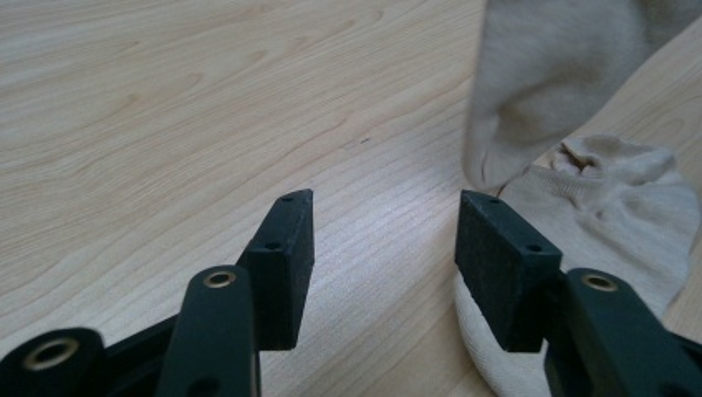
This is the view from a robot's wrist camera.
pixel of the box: Not found.
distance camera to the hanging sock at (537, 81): 14.6 cm.
